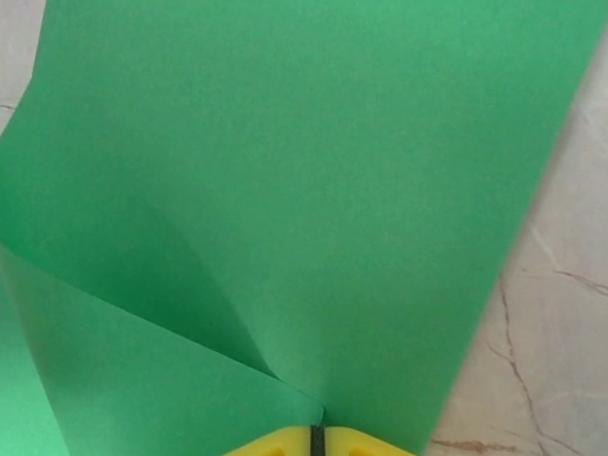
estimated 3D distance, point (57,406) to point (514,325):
9.4 cm.
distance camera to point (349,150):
8.7 cm.
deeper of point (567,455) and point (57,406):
Point (57,406).
